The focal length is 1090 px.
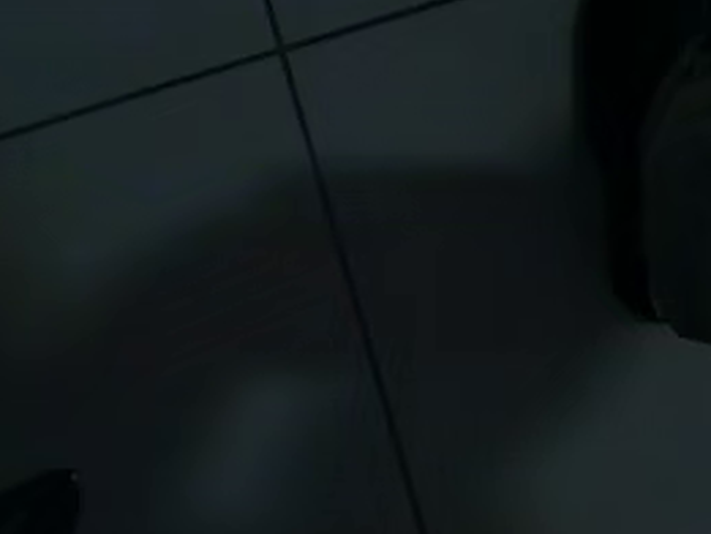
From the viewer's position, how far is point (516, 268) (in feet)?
1.850

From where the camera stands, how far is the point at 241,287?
58.4 centimetres

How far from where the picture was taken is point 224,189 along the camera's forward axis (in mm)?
571

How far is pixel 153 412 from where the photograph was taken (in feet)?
1.999

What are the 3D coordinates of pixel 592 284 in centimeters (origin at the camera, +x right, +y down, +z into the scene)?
(12.0, 1.0, 56.2)

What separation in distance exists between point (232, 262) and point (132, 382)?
0.093 metres

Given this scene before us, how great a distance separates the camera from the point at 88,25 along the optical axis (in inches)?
21.89

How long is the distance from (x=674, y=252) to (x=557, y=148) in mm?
280

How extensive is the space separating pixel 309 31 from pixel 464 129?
90mm

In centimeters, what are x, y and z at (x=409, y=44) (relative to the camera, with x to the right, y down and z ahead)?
(2.6, -10.6, 54.2)

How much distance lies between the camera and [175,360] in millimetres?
599

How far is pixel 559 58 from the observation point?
0.534 metres

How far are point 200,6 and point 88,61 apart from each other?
2.53 inches

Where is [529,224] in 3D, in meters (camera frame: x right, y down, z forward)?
(0.087, -0.020, 0.557)

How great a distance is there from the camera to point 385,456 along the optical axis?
60.3cm

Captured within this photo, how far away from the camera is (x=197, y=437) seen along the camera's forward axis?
0.611 metres

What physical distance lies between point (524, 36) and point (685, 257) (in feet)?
0.958

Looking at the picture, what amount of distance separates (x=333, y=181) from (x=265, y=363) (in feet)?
0.353
